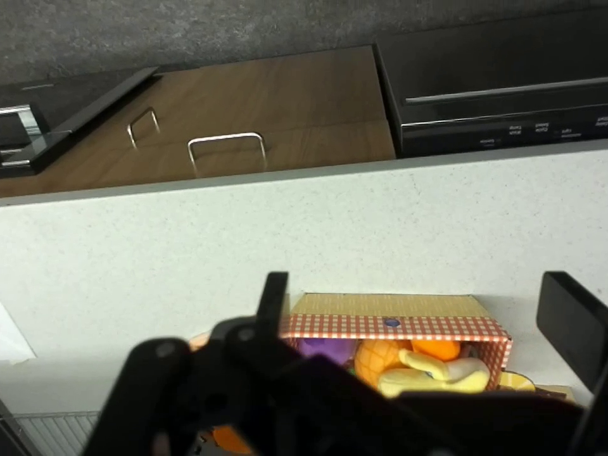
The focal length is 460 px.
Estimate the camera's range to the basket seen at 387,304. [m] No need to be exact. 0.59 metres
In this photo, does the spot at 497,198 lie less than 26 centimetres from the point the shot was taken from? no
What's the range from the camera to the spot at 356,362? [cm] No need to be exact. 60 centimetres
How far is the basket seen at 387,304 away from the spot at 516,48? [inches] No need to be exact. 22 inches
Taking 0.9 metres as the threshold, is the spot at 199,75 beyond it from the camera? yes
